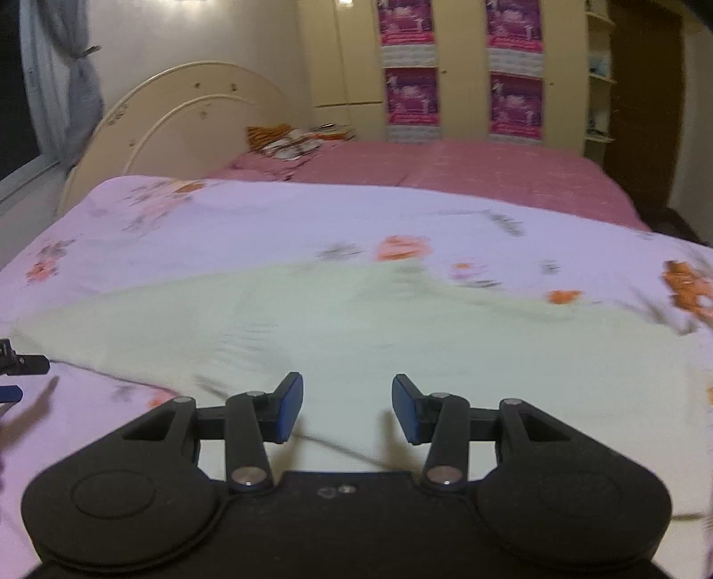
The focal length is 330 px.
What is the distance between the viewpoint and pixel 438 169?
49.39 inches

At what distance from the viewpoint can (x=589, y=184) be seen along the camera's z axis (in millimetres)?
1119

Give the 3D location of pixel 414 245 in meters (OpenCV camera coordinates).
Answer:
(0.063, -0.059, 0.328)

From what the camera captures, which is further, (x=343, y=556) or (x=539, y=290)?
(x=539, y=290)

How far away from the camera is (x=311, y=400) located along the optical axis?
0.663 feet

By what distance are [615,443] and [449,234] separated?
0.850 feet

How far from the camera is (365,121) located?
2.26 meters

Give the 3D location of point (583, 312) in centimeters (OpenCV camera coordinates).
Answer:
(19.1, 0.7, 22.4)

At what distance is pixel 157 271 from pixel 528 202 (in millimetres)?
1091

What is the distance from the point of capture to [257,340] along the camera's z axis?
0.25 metres

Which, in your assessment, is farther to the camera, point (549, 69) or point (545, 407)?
point (549, 69)

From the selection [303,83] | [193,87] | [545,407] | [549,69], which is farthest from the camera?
[303,83]

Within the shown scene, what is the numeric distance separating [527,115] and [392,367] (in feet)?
7.98

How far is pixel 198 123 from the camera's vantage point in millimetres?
1312

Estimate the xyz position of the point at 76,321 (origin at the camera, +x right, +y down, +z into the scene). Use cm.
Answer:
(-32.2, 2.0, 29.1)

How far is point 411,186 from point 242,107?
1.15 meters

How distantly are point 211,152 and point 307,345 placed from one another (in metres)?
1.60

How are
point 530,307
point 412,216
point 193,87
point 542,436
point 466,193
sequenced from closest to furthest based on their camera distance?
point 542,436 → point 530,307 → point 412,216 → point 466,193 → point 193,87

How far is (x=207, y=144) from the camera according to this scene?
1.41 m

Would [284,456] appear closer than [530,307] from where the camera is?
Yes

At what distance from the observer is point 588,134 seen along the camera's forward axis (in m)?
1.85

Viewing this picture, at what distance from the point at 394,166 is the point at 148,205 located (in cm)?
121.5

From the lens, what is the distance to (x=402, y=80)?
196.4cm
